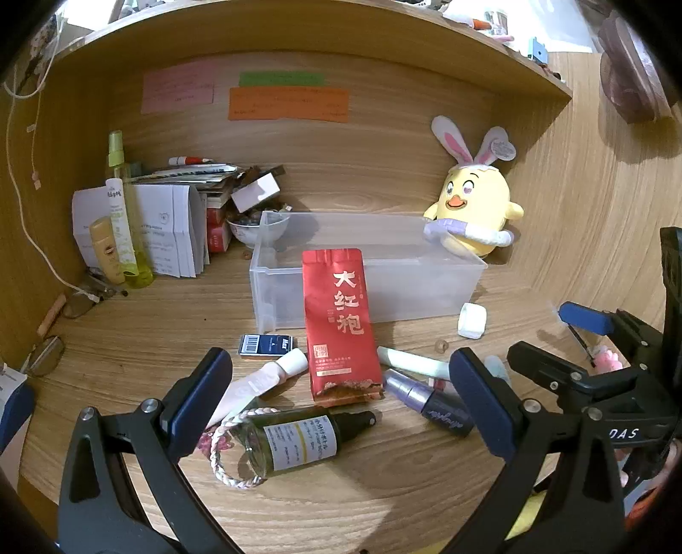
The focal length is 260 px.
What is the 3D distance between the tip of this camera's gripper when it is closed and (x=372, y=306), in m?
0.15

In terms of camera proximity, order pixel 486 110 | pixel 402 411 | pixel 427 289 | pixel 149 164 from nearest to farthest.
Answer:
pixel 402 411, pixel 427 289, pixel 149 164, pixel 486 110

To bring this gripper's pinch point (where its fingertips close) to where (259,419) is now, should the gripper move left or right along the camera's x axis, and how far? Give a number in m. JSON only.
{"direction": "left", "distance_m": 0.047}

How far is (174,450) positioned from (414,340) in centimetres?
25.3

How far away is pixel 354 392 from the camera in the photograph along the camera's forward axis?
0.19 m

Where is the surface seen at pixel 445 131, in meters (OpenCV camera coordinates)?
(0.203, -0.279, 0.424)

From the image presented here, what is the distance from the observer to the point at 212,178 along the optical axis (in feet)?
0.98

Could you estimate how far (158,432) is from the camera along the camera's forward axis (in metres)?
0.05

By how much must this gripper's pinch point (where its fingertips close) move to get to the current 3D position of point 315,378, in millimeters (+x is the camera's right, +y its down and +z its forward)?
(-19, 42, 56)

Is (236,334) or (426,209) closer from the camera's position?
(236,334)

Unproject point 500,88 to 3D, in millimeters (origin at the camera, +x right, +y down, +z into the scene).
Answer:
(315, -370, 343)

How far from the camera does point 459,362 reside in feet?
0.31

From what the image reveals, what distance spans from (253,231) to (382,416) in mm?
305

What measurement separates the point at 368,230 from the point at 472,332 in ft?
0.71

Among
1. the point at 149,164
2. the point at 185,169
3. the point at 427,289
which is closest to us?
the point at 427,289

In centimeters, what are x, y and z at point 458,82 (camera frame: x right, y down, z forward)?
(23.8, -39.3, 38.5)

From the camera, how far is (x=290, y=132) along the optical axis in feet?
1.32

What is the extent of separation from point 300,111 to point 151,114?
28.3 centimetres

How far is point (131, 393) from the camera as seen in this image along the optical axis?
16.3 centimetres

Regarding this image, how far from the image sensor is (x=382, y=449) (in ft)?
0.53

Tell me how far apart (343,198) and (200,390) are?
454mm

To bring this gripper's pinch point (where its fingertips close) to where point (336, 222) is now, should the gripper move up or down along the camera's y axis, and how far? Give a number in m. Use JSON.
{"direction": "up", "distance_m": 0.113}

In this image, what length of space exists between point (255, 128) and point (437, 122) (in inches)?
13.41

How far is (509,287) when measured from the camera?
0.39 m

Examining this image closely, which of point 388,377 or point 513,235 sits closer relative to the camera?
point 388,377

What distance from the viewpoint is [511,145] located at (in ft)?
1.27

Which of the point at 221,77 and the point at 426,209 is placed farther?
the point at 426,209
